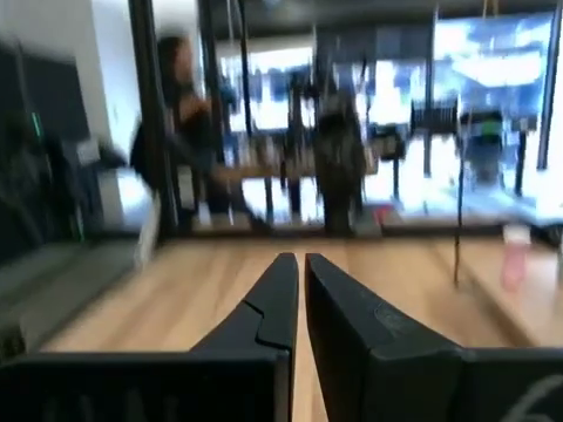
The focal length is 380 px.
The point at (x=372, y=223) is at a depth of 0.82m.
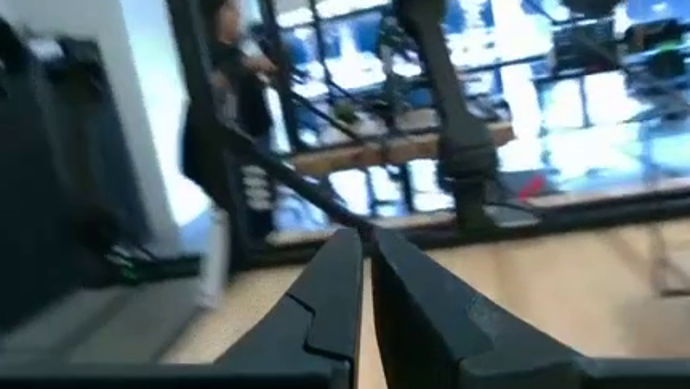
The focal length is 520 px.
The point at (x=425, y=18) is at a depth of 0.74m.
